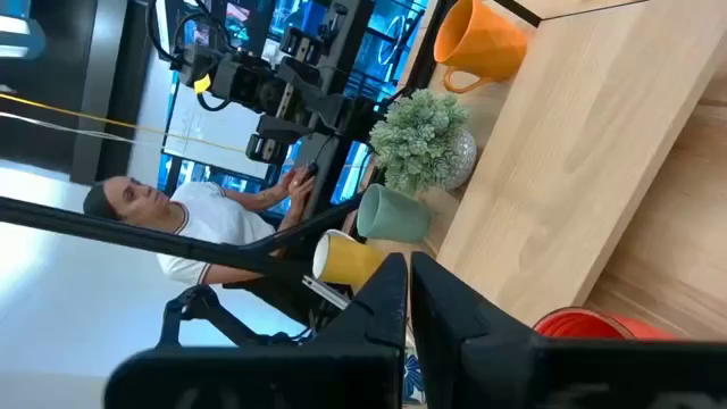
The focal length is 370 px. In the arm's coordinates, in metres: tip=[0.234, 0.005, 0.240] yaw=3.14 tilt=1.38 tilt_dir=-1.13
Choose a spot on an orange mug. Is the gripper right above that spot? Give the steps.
Orange mug: at (481, 46)
Spot straight below the gripper: right of the image
Error right in the image ≈ -0.053 m
Error up in the image ≈ 0.402 m
Image right, in the arm's axes = (cos(yaw), sin(yaw)) = (cos(3.14), sin(3.14)) = (-1.000, 0.002)
Image up, in the arm's axes = (-sin(yaw), cos(yaw)) = (-0.002, -1.000)
Move = error right · image right + error up · image up = -0.053 · (-1.000, 0.002) + 0.402 · (-0.002, -1.000) = (0.052, -0.402) m
Target = tip + move = (0.234, 0.005) + (0.052, -0.402) = (0.286, -0.397) m
Length of the move = √(0.052² + (-0.402)²) = 0.405 m
Lined up (within 0.02 m)? 0.405 ≥ 0.02, so no
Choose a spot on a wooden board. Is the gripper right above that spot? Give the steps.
Wooden board: at (602, 100)
Spot straight below the gripper: right of the image
Error right in the image ≈ 0.008 m, ignoring height (the point only appears left of the landing spot because of the viewpoint)
Error up in the image ≈ 0.212 m
Image right, in the arm's axes = (cos(yaw), sin(yaw)) = (cos(3.14), sin(3.14)) = (-1.000, 0.002)
Image up, in the arm's axes = (-sin(yaw), cos(yaw)) = (-0.002, -1.000)
Move = error right · image right + error up · image up = 0.008 · (-1.000, 0.002) + 0.212 · (-0.002, -1.000) = (-0.008, -0.212) m
Target = tip + move = (0.234, 0.005) + (-0.008, -0.212) = (0.226, -0.207) m
Length of the move = √((-0.008)² + (-0.212)²) = 0.212 m
Lined up (within 0.02 m)? 0.212 ≥ 0.02, so no
